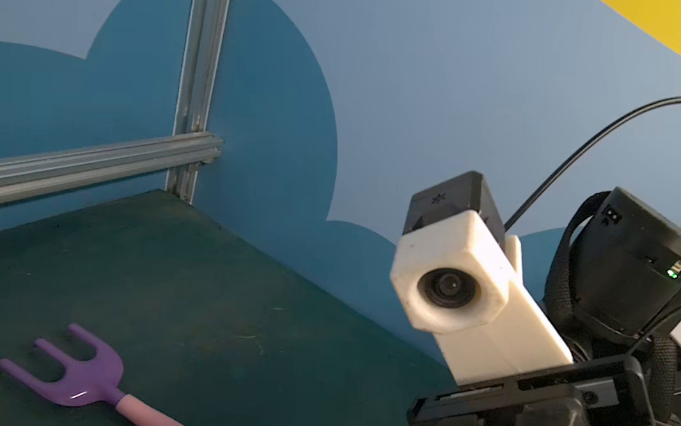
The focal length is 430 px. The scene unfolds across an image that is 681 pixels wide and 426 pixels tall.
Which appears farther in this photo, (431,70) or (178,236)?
(178,236)

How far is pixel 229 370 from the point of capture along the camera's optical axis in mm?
494

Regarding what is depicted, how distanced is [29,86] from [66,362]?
0.948 feet

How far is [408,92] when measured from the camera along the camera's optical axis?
635 mm

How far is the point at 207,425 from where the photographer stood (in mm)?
427

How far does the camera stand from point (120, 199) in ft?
2.265

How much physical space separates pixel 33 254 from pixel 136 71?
9.89 inches

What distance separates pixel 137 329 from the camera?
50.2cm

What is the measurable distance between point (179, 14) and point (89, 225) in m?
0.288

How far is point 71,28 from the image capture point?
0.568m

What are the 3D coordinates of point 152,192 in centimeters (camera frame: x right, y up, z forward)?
(-28.0, 1.9, 73.8)

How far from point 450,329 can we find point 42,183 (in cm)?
54.0

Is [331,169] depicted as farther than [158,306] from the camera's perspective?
Yes

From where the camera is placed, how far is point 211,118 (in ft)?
2.560

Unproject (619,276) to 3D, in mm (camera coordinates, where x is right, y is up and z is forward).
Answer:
(139, -29, 193)

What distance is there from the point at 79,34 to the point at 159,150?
148mm

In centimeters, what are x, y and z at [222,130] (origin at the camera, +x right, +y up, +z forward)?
(-18.3, 11.3, 78.0)

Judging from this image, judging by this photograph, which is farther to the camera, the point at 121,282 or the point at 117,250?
the point at 117,250

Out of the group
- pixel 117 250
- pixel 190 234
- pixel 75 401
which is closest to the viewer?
pixel 75 401

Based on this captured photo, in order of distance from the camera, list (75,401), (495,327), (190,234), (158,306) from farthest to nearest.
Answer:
(190,234), (158,306), (75,401), (495,327)

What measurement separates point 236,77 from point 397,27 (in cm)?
26.3

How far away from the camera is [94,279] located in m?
0.544

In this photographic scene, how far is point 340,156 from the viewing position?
0.701 metres
